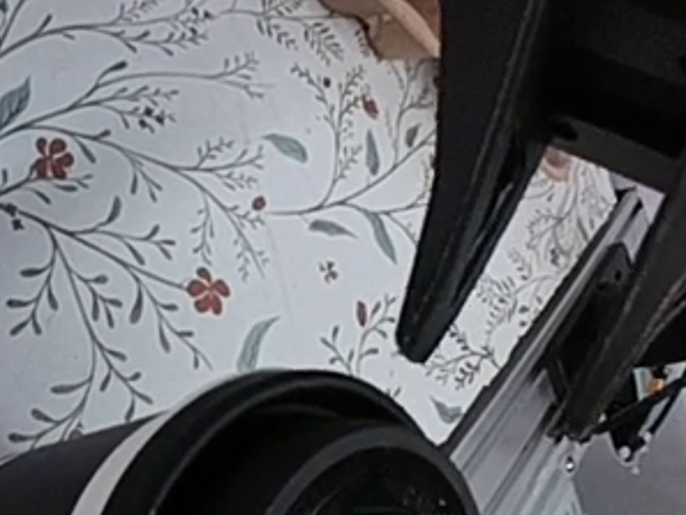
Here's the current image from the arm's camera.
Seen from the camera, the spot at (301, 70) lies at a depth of thirty-five centimetres.
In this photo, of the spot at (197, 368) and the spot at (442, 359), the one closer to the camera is the spot at (197, 368).
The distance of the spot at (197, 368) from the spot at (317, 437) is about fifteen centimetres.
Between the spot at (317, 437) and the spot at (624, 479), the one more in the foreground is the spot at (317, 437).
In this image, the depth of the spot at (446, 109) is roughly sixteen centimetres.
